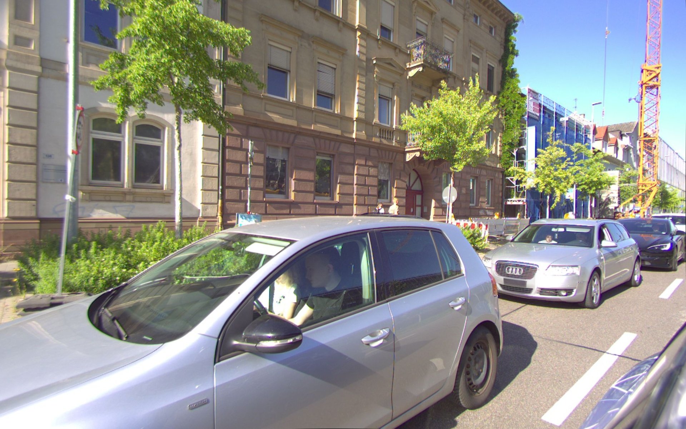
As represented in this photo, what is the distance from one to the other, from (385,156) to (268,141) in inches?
247

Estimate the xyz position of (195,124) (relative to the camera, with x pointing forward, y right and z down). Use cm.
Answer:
(1134, -458, -263)

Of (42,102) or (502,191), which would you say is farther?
(502,191)

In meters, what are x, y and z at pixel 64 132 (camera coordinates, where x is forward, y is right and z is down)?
(9.18, -7.10, -1.95)

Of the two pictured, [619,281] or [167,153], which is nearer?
[619,281]

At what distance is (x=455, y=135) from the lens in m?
13.3

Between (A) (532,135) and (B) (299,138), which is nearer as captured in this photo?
(B) (299,138)

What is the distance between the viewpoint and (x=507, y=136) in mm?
24699

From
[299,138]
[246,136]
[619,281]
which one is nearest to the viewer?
[619,281]

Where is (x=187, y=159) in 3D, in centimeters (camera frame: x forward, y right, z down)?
(1120, -477, -156)

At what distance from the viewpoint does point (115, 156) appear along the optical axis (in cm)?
1011

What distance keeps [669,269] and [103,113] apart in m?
16.1

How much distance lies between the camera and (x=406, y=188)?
17955 mm

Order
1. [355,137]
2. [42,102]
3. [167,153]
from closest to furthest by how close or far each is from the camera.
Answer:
[42,102], [167,153], [355,137]

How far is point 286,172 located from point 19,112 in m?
7.75

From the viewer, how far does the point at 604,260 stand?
6.04 metres

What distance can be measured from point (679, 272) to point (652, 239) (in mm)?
1018

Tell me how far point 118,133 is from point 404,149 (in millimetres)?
12218

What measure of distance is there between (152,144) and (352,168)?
7.97 meters

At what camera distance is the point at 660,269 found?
31.1ft

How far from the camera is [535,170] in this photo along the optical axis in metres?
21.2

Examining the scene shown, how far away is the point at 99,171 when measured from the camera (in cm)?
987

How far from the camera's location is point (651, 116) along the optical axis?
30.2 m
